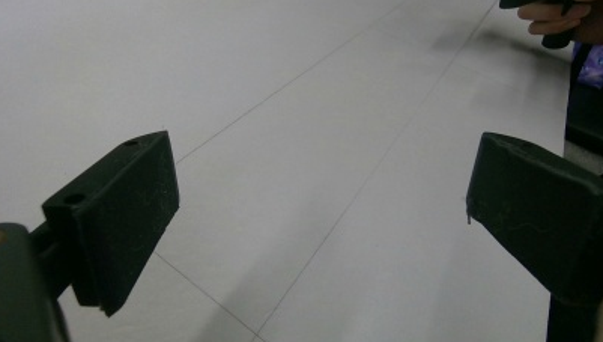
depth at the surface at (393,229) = 169 millimetres.
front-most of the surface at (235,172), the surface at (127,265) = The surface at (127,265).
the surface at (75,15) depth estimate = 256 millimetres.
